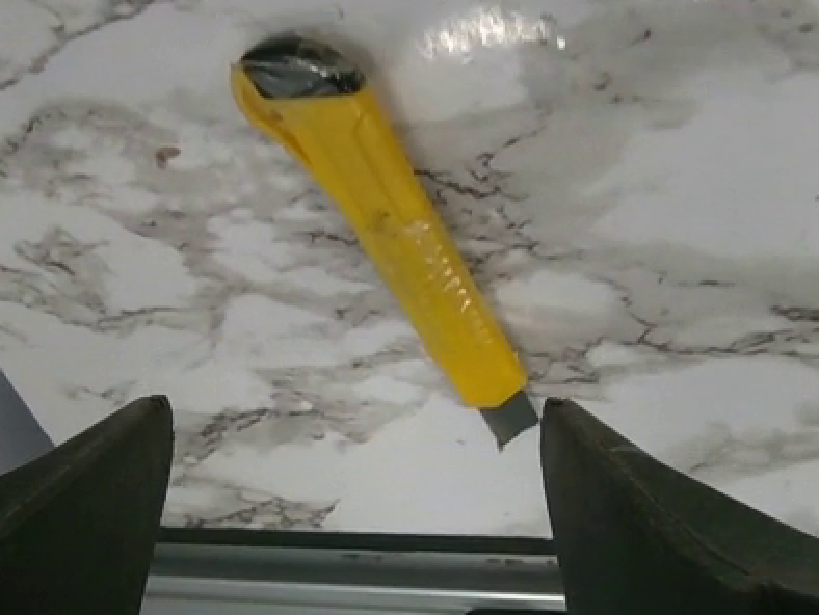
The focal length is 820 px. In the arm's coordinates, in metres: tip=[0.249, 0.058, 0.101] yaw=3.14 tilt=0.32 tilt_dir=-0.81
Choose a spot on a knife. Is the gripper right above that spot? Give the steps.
Knife: at (383, 246)
Where the gripper would land: (435, 192)
Gap right in the image ≈ -0.013 m
Gap up in the image ≈ -0.014 m
Image right, in the arm's axes = (cos(yaw), sin(yaw)) = (cos(3.14), sin(3.14)) = (-1.000, 0.002)
Image up, in the arm's axes = (-sin(yaw), cos(yaw)) = (-0.002, -1.000)
Move = gap right × image right + gap up × image up = -0.013 × (-1.000, 0.002) + (-0.014) × (-0.002, -1.000) = (0.013, 0.014) m
New position = tip + move = (0.249, 0.058) + (0.013, 0.014) = (0.262, 0.072) m
Distance to move = √(0.013² + 0.014²) = 0.019 m
Lined up (within 0.02 m)? 0.019 < 0.02, so yes
